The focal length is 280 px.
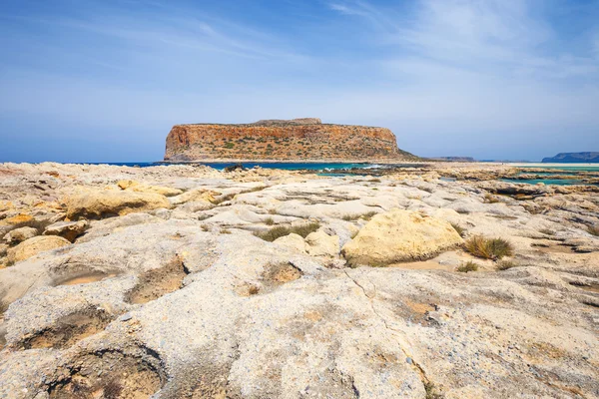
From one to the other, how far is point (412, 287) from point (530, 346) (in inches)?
76.9

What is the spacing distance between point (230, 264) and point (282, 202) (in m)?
9.18

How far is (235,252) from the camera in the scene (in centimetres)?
701

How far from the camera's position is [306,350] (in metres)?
3.83

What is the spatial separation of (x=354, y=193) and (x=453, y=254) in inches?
390

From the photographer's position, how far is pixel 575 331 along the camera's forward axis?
435 cm

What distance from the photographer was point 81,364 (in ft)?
12.3

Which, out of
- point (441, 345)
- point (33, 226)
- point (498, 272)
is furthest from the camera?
point (33, 226)

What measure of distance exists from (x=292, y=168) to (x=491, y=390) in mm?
62357

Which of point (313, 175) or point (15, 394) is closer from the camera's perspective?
point (15, 394)

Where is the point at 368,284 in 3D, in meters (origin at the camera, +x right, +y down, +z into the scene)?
(1.40, 1.73, 5.65)

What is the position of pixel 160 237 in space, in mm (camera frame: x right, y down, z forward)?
(-4106, 1133, 8227)

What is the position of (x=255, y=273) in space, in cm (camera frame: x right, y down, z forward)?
(-99, 165, 619)

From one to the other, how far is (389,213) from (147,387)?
8.10m

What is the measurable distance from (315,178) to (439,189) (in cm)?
1491

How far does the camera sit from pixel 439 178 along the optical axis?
42469 mm

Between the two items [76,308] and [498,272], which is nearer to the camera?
[76,308]

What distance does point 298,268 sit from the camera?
6574 millimetres

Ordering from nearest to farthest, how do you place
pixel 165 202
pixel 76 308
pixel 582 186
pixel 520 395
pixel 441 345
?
1. pixel 520 395
2. pixel 441 345
3. pixel 76 308
4. pixel 165 202
5. pixel 582 186

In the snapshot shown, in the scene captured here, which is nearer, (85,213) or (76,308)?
(76,308)

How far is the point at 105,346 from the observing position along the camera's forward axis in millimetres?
3932

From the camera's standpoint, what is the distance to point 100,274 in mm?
6297

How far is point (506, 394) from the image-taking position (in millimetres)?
3217
